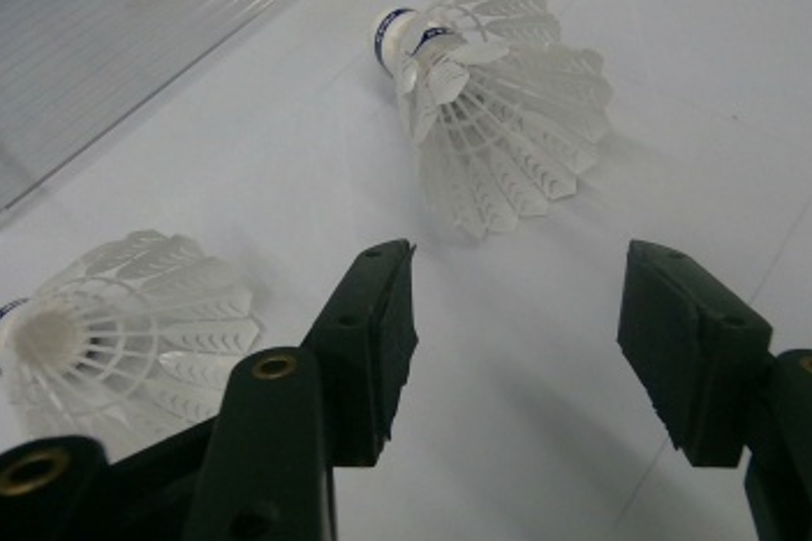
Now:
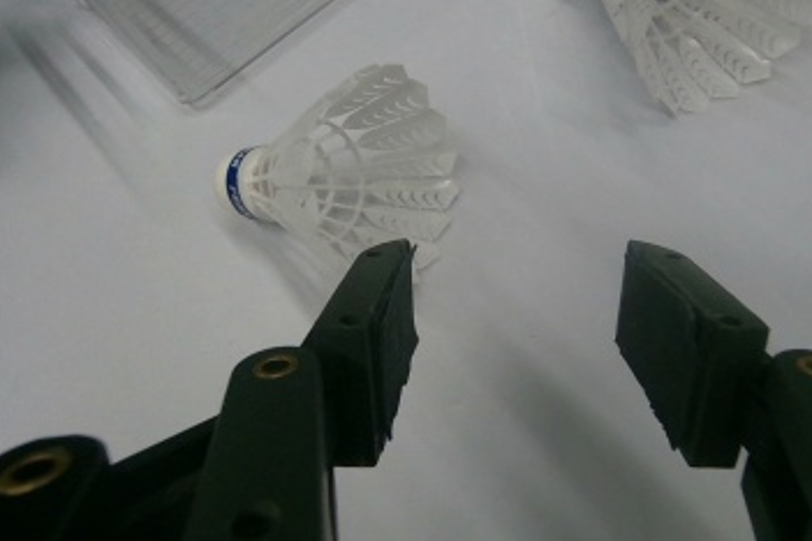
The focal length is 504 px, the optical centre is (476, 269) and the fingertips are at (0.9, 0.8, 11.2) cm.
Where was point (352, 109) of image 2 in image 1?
[119, 265]
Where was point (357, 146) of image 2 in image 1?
[141, 293]
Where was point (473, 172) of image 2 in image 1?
[277, 305]
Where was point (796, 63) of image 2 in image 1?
[602, 175]
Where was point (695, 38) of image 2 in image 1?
[505, 149]
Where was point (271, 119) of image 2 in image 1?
[70, 243]
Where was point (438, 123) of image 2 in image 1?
[222, 268]
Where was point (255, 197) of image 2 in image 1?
[22, 355]
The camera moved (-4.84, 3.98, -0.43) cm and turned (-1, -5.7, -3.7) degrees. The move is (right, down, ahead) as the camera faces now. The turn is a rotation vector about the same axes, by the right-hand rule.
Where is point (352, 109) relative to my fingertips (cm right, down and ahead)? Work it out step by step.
Same point in image 1: (119, 265)
Lens distortion: small
Without the rotation = (119, 265) rotated by (1, 5.7, 3.7) degrees = (191, 237)
Parallax in x = 191 − 352 = -161 px
Pixels from centre = 191 − 476 = -285 px
Depth = (focal length × move right − pixels from centre × move ahead) / parallax = (504 × (-4.84) − (-285) × (-0.43)) / (-161) = (-2439.36 − 122.55) / (-161) = -2561.91 / (-161) = 15.9 cm
Right of the camera = (x − centre x) × depth / focal length = (352 − 476) × 15.9 / 504 = -3.9 cm
Down from the camera = (y − centre y) × depth / focal length = (109 − 269) × 15.9 / 504 = -5.0 cm
From the fingertips = (right, down, depth) − fingertips = (-3.9, -5.0, 15.9) − (0.9, 0.8, 11.2) = (-4.8, -5.8, 4.7) cm
Is that point where the fingertips would close? no
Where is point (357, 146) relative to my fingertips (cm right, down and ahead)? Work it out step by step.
Same point in image 1: (141, 293)
Lens distortion: small
Without the rotation = (141, 293) rotated by (1, 5.7, 3.7) degrees = (209, 264)
Parallax in x = 209 − 357 = -148 px
Pixels from centre = 209 − 476 = -267 px
Depth = (focal length × move right − pixels from centre × move ahead) / parallax = (504 × (-4.84) − (-267) × (-0.43)) / (-148) = (-2439.36 − 114.81) / (-148) = -2554.17 / (-148) = 17.3 cm
Right of the camera = (x − centre x) × depth / focal length = (357 − 476) × 17.3 / 504 = -4.1 cm
Down from the camera = (y − centre y) × depth / focal length = (146 − 269) × 17.3 / 504 = -4.2 cm
From the fingertips = (right, down, depth) − fingertips = (-4.1, -4.2, 17.3) − (0.9, 0.8, 11.2) = (-5.0, -5.0, 6.1) cm
Is that point where the fingertips would close? no
